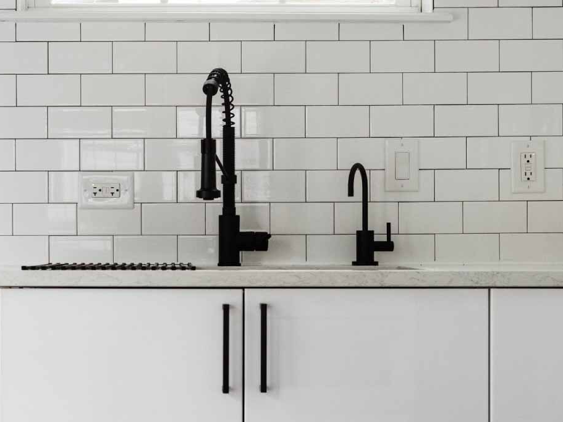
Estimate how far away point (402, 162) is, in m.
2.162
